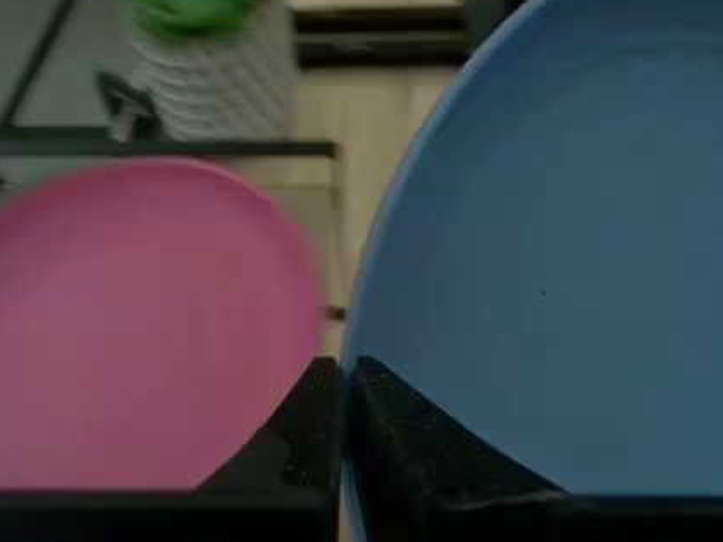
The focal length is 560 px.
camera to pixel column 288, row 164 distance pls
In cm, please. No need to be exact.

50

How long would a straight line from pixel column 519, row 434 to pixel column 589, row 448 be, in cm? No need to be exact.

2

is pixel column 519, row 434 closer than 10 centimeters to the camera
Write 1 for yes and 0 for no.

0

